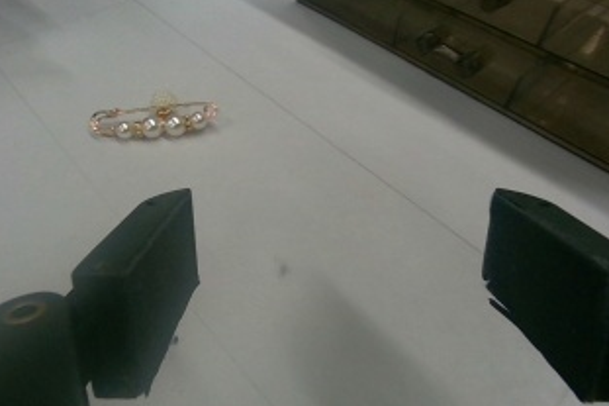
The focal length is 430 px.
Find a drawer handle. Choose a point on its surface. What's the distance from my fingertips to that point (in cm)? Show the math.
Where the fingertips would meet: pixel (336, 216), depth ≈ 11.2 cm
Drawer handle: pixel (433, 42), depth ≈ 21.6 cm
Forward = object depth - fingertip depth = 21.6 - 11.2 = 10.4 cm
Right of the fingertips ≈ 5.8 cm
Down from the fingertips ≈ -8.2 cm
Total distance = √(forward² + right² + down²) = √(10.4² + 5.8² + (-8.2)²) = 14.5 cm
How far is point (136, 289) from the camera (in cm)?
6.7
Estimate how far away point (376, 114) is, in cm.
20.7
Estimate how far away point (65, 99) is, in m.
0.209
